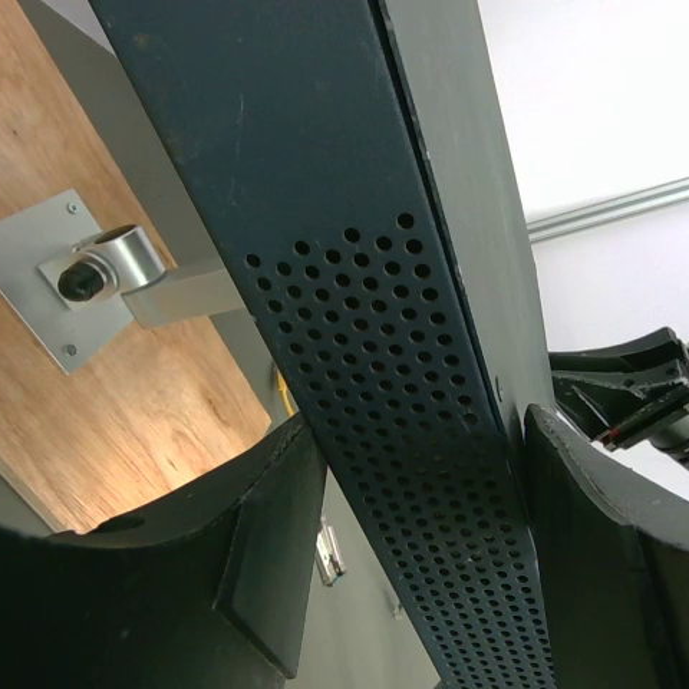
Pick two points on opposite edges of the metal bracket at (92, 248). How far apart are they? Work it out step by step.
Physical span ≈ 10.3 cm
Opposite edges: (70, 191), (123, 327)
Span in pixels = √((123 - 70)² + (327 - 191)²) = 146 px
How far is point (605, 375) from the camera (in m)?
0.462
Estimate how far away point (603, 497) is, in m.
0.085
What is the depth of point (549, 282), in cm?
97.9
